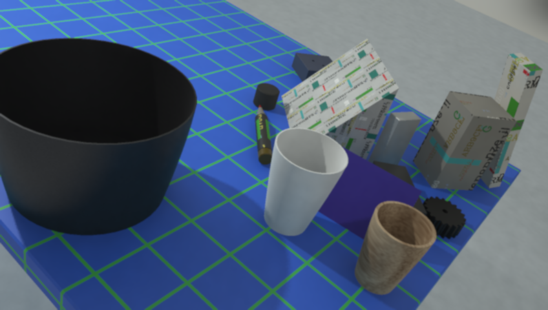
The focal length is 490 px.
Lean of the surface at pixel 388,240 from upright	3°
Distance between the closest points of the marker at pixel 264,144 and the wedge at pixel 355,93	3.5 cm
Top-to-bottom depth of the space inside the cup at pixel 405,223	7.5 cm
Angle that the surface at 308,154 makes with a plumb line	7°
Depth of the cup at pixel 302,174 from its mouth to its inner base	9.3 cm
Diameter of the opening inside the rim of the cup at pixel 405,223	5.4 cm
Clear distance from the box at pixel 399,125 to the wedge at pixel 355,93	0.6 cm
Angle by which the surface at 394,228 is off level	84°
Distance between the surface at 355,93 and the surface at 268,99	12.5 cm
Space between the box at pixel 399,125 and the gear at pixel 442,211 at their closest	7.8 cm
